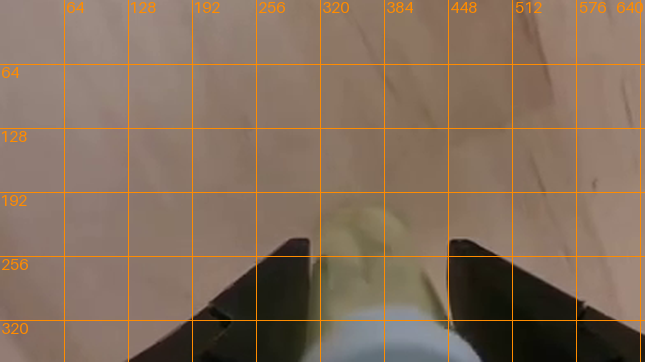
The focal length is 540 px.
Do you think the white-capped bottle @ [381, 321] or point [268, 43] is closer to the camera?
The white-capped bottle @ [381, 321]
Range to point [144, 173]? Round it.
5 inches
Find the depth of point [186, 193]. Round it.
5 inches
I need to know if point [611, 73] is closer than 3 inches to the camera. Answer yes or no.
No
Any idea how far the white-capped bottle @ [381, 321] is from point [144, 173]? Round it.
3 inches
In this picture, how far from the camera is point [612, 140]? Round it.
5 inches
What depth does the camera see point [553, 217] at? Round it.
5 inches
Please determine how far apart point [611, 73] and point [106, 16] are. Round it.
4 inches
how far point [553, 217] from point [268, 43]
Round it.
3 inches
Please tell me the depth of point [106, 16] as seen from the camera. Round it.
4 inches
